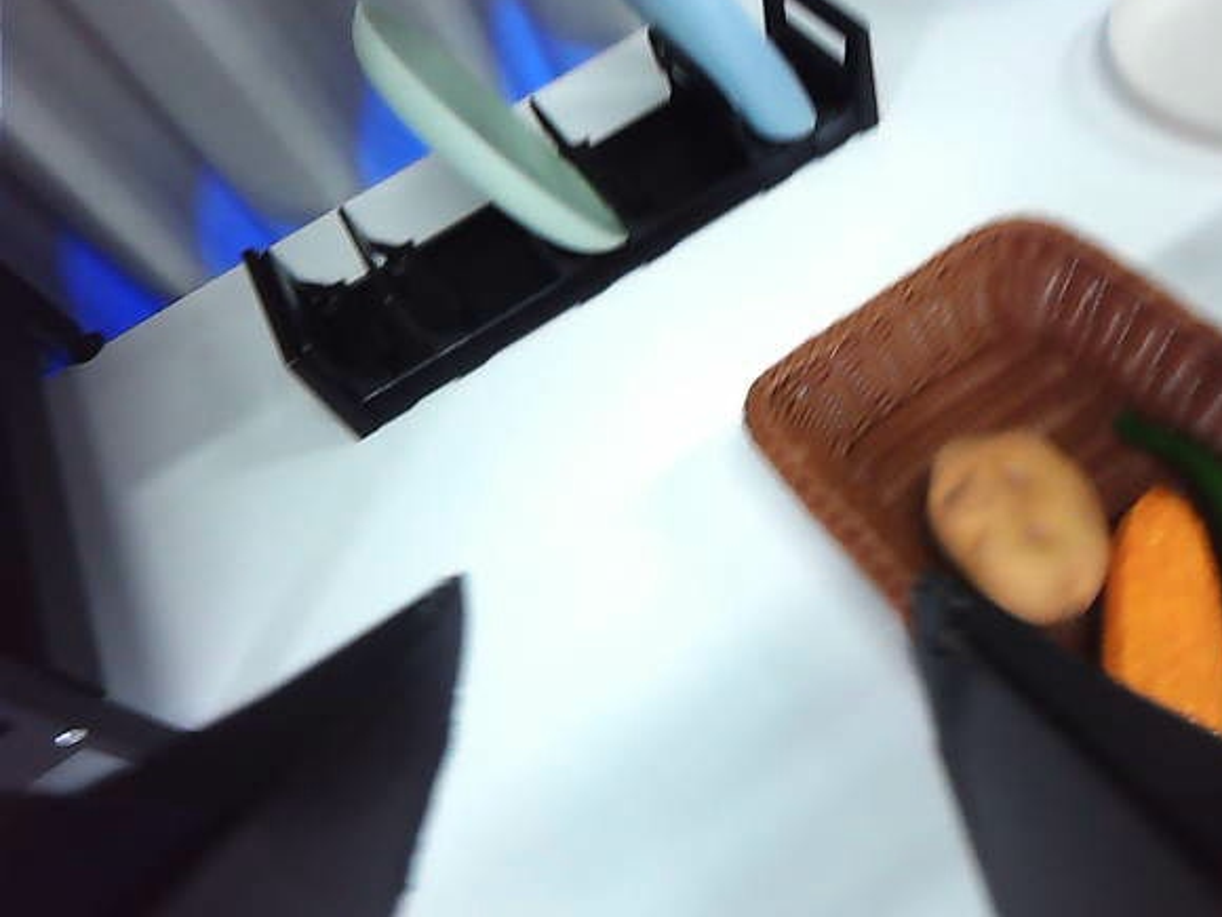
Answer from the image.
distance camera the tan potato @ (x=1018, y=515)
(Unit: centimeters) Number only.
40.1
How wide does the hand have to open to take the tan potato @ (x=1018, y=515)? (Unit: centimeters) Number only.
8.9
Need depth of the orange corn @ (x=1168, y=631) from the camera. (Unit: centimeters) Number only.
37.5
